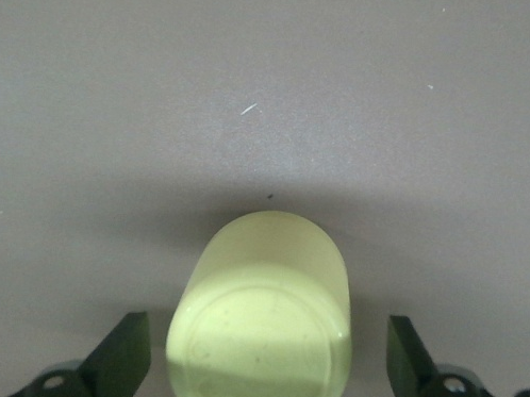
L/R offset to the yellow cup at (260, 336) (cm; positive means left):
0.1
